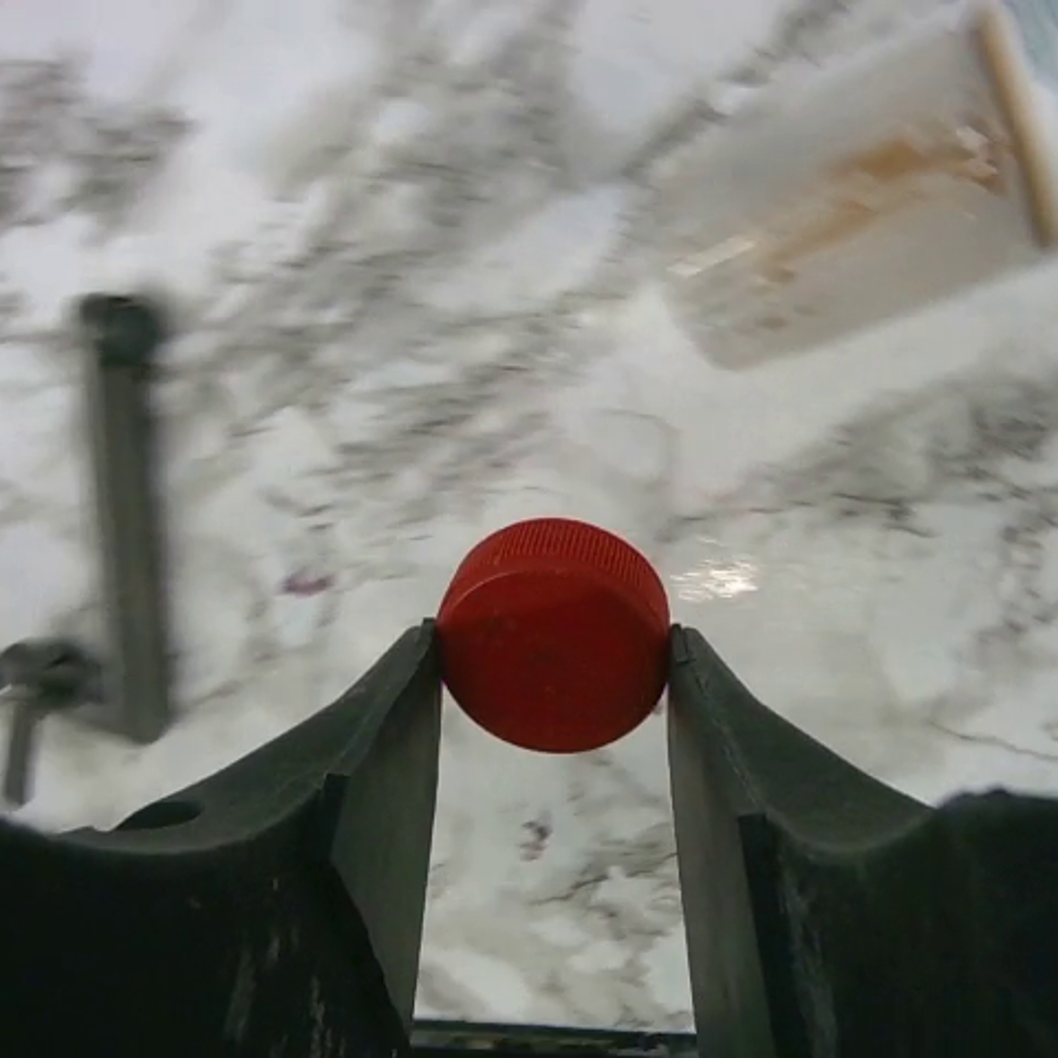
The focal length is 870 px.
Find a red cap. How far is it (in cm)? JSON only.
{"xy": [554, 611], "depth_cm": 13.5}
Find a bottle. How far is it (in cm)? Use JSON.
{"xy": [1003, 133], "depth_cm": 16.9}
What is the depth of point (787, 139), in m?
0.230
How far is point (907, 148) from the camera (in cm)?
22.0
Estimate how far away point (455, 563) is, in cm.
31.1
